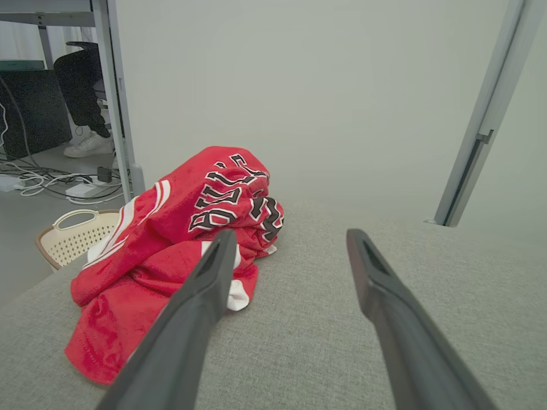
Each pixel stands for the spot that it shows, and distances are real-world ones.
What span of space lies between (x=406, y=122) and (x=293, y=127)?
11.44 inches

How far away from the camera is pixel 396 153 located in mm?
702

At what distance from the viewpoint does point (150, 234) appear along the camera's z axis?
257mm

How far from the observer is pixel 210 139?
2.783ft

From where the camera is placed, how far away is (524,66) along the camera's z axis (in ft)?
1.780

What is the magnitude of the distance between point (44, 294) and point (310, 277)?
259 millimetres

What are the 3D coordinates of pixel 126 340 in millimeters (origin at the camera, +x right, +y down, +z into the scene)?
(-102, 94, 192)

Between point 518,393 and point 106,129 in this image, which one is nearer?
point 518,393

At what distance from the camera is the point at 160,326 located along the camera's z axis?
0.223 feet

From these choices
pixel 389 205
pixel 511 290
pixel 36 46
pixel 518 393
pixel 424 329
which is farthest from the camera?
pixel 36 46

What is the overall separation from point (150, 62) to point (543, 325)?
0.987 meters

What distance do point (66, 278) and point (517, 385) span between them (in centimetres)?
41.6

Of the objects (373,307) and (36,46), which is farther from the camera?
(36,46)

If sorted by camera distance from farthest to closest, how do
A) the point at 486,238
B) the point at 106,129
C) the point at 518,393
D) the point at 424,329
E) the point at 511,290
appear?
the point at 106,129 → the point at 486,238 → the point at 511,290 → the point at 518,393 → the point at 424,329

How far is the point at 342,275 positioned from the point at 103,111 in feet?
5.703

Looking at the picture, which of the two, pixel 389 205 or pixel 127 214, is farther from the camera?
pixel 389 205

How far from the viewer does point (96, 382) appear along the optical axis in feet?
0.622

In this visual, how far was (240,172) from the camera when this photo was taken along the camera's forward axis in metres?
0.314

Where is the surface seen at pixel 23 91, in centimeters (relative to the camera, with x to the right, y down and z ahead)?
(-133.3, -60.4, 153.6)

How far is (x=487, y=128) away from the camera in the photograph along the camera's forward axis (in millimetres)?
608

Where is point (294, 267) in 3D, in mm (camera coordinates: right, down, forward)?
(23, 69, 301)

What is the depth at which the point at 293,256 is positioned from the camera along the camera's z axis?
0.322 meters

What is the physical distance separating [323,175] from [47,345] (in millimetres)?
679
